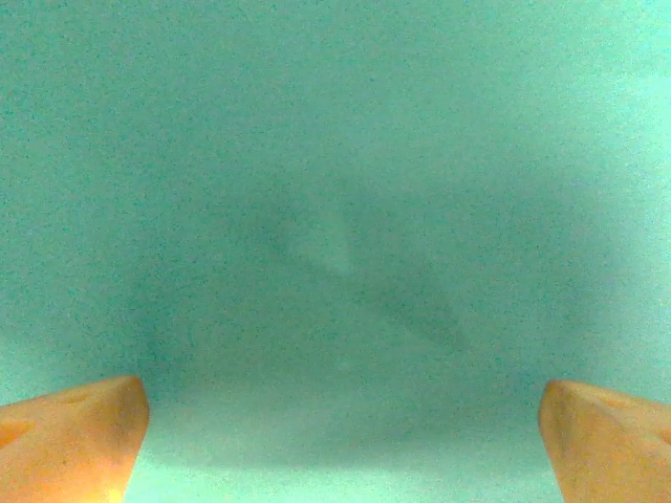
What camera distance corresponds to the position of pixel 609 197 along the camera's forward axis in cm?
9.3

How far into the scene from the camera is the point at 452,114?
90mm

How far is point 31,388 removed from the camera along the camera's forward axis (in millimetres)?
101

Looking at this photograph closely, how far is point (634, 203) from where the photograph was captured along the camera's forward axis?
93mm

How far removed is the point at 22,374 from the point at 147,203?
54 millimetres

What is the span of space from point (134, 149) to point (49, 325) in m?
0.048

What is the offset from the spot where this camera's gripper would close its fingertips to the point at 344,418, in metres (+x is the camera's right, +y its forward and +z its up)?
(0.001, 0.008, -0.008)

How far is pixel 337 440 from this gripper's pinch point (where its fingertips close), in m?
0.016

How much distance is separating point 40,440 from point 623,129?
0.423 feet

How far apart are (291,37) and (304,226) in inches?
1.63

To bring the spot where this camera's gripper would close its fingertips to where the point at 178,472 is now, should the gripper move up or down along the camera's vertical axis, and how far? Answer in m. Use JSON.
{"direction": "down", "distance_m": 0.023}

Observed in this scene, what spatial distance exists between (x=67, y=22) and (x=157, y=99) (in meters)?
0.025

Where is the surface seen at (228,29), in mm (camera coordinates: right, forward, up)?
(-23, 88, 48)

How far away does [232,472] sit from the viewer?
104 millimetres

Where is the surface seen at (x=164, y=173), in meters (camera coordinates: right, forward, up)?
(-0.039, 0.093, 0.018)

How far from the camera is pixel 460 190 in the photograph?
93 millimetres

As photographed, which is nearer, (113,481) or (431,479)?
(113,481)

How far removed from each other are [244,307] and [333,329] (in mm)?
22

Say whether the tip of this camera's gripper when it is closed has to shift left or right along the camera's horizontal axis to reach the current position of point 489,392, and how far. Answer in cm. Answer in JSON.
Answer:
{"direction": "right", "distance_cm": 3.7}

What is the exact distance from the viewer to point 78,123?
9.1 centimetres

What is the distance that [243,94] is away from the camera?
9.0 cm

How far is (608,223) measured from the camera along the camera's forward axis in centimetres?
9.4

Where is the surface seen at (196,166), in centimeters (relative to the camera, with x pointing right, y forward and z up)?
(-3.1, 9.2, 1.9)
